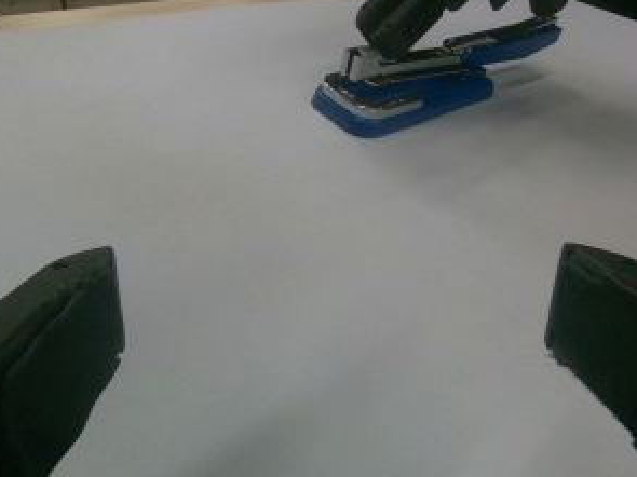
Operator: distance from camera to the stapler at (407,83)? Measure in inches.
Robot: 11.6
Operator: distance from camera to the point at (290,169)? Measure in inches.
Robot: 9.8
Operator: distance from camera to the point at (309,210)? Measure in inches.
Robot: 8.9
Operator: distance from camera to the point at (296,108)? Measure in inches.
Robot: 11.7
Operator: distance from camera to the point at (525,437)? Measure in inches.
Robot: 6.2
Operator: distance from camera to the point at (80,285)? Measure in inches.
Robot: 2.9
